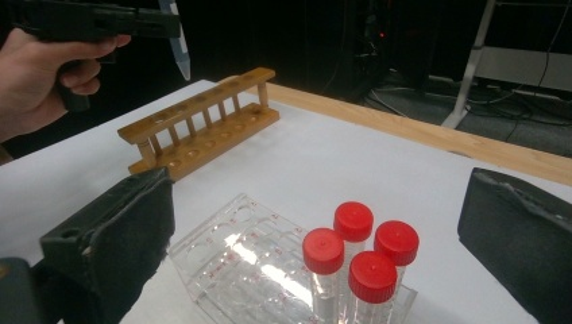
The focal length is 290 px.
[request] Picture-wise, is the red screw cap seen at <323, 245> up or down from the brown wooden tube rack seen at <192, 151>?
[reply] down
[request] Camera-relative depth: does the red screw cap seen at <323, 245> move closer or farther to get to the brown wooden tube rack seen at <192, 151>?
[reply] farther
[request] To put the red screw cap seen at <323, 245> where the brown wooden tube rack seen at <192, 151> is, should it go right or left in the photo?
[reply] left
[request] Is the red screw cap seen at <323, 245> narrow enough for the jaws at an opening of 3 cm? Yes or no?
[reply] yes
